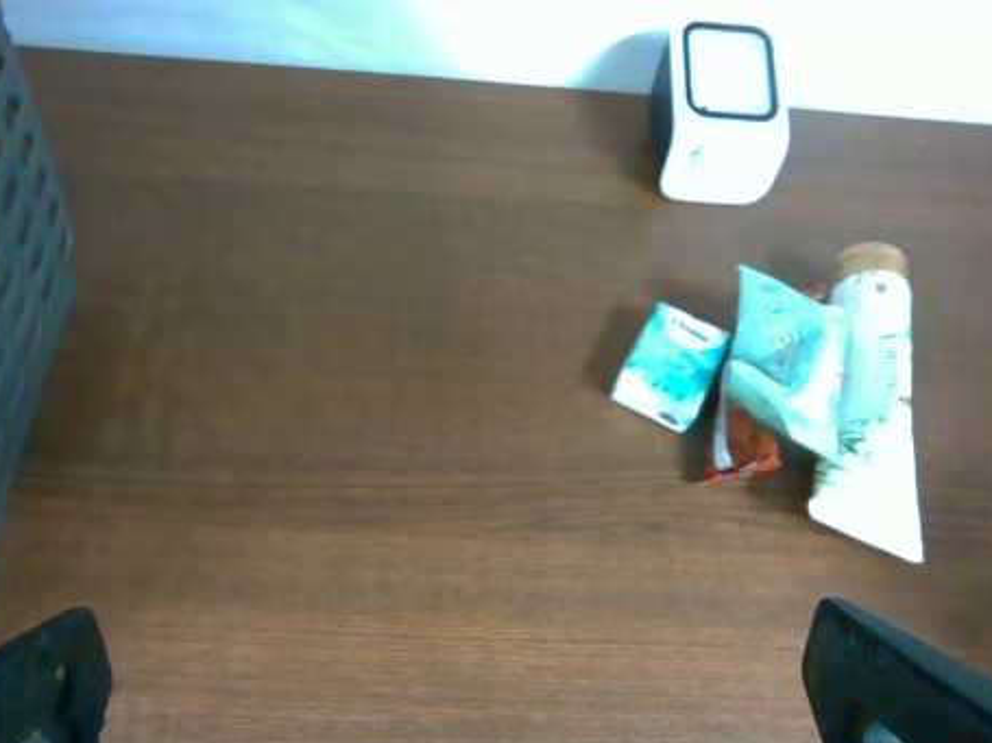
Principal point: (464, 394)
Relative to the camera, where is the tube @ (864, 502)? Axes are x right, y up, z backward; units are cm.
(23.1, -6.2, -40.3)
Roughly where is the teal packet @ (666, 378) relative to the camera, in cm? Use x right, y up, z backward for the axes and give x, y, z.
(12.7, 1.0, -43.9)
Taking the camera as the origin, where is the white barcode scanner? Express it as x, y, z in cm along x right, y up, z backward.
(19.3, 20.7, -52.8)
